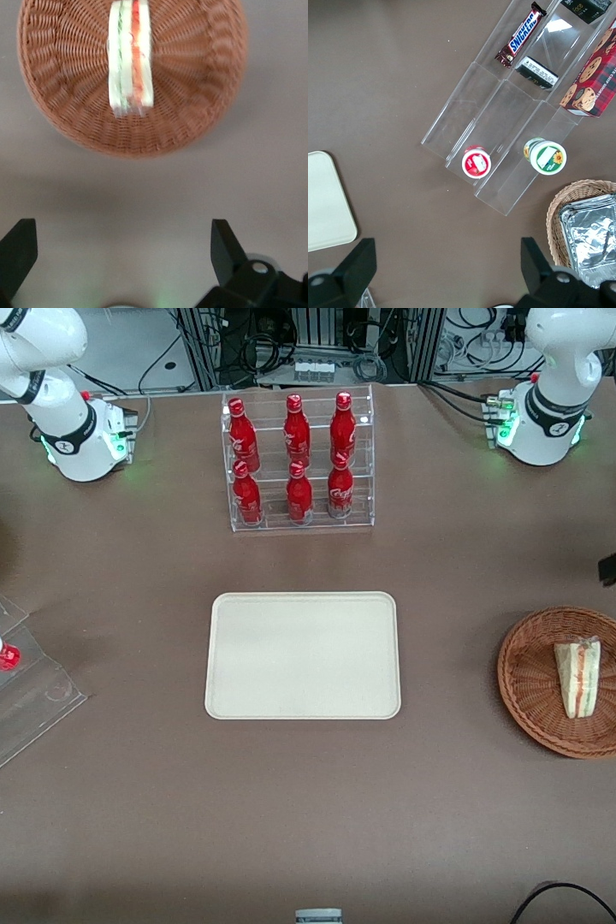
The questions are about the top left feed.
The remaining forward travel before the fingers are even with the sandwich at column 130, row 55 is 200 millimeters.
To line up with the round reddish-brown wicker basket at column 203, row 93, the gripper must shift right.
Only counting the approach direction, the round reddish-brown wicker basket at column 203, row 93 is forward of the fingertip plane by 277 millimeters.
